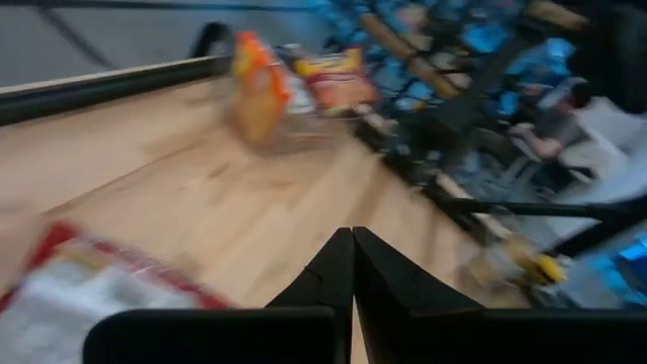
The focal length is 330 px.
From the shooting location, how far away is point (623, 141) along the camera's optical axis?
304.8cm

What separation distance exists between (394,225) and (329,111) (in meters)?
0.226

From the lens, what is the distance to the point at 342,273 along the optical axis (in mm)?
72

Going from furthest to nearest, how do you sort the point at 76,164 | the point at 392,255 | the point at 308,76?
1. the point at 308,76
2. the point at 76,164
3. the point at 392,255

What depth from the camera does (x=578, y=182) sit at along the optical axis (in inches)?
118.61

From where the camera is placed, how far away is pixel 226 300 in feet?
1.028

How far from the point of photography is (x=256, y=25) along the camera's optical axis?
3.104 meters

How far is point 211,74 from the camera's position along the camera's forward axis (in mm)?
536

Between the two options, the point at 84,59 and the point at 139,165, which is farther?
the point at 84,59

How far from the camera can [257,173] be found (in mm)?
453

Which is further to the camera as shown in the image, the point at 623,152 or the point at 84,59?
the point at 623,152

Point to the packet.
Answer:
(91, 302)

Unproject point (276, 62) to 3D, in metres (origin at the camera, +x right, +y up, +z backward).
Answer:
(-0.064, 0.160, -0.425)

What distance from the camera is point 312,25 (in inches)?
163.54

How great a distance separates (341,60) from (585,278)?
400.5 centimetres

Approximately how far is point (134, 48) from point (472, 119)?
2012mm

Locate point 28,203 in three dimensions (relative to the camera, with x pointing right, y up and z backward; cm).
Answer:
(-24.6, -1.5, -26.9)

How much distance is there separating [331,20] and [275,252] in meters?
4.497
